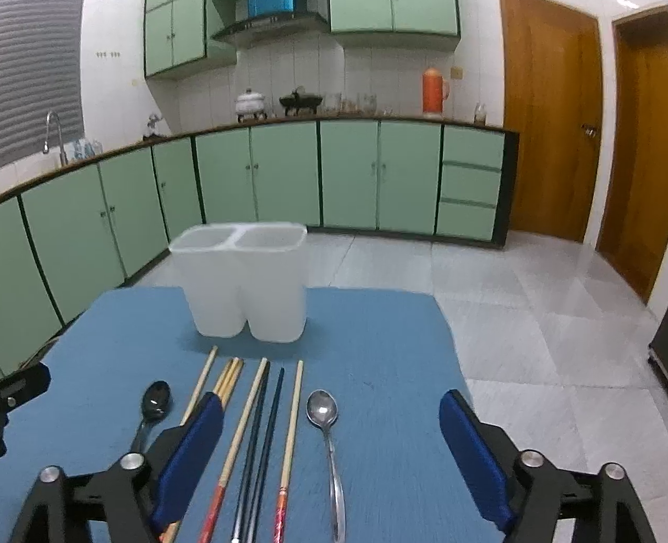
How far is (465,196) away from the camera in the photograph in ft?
5.963

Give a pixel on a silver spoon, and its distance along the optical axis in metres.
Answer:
(329,454), 0.234 metres

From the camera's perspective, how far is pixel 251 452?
9.14 inches

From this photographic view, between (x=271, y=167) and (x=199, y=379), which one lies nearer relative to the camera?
(x=199, y=379)

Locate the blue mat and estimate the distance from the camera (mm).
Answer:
[384, 349], 359 mm

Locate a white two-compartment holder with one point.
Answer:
[248, 281]

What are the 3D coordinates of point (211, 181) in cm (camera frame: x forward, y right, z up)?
(217.7, -88.9, 67.5)

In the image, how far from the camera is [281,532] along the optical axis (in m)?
0.169

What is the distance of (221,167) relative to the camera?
211.0 centimetres

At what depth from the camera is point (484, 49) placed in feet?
5.804

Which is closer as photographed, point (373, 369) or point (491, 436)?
point (491, 436)

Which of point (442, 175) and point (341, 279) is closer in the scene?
point (341, 279)

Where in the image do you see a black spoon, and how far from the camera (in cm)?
(153, 409), 25.5 cm

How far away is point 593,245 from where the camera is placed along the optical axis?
2.068 m

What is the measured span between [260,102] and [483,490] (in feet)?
8.121

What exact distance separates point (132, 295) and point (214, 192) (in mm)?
1909

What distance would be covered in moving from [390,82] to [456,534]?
252.4 centimetres

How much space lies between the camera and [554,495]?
0.048 meters

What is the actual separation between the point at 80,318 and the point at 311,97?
2031 millimetres

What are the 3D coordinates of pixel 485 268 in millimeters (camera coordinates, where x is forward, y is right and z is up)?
(1686, 858, 35)

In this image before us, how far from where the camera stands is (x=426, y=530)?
6.60 inches
